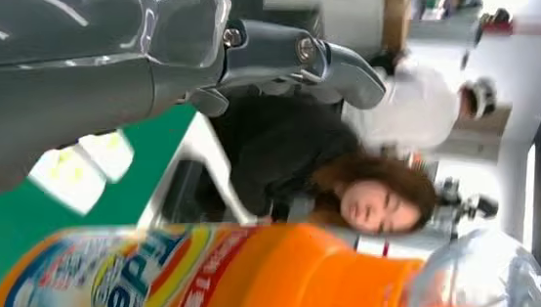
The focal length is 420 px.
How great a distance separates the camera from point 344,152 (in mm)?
966

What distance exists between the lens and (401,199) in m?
0.978

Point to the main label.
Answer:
(139,280)

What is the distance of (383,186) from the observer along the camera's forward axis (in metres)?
0.979

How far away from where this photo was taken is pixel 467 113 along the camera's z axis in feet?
6.607

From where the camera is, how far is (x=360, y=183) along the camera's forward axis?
0.984 metres

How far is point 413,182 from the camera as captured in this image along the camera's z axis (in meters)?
0.981
